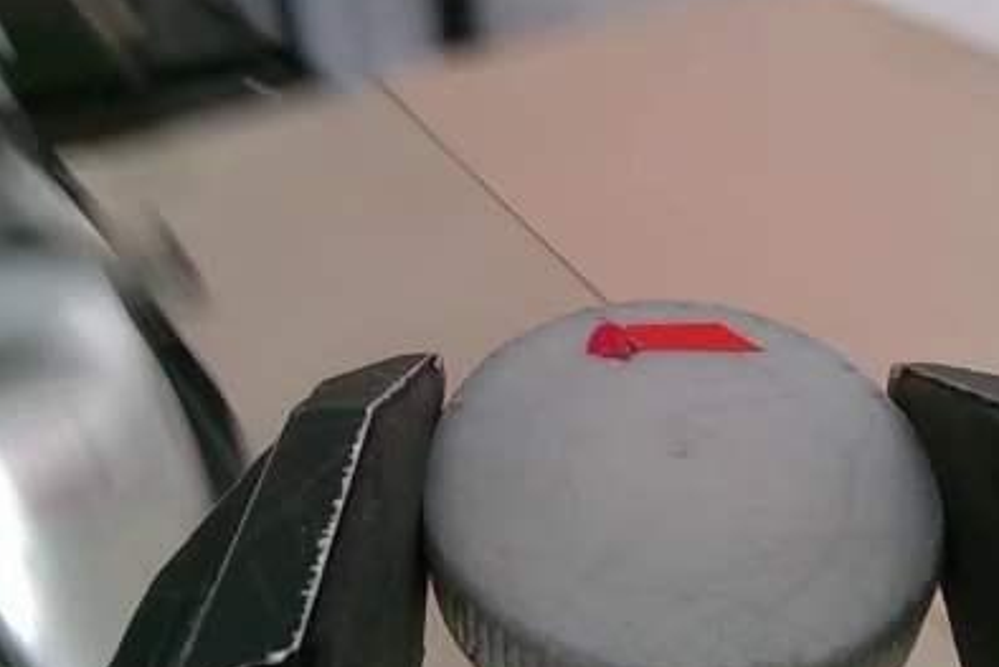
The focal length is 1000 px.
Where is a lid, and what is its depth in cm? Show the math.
Pixel: (683, 516)
Opposite edges: (424, 502), (938, 559)
Apparent span = √((938 - 424)² + (559 - 502)²) = 517 px
Actual span ≈ 4.3 cm
Depth = focal length × actual span / apparent span = 1000 × 4.3 / 517 = 8.3 cm
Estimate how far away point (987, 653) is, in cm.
8.0
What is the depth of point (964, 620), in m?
0.084
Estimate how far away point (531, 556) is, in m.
0.081
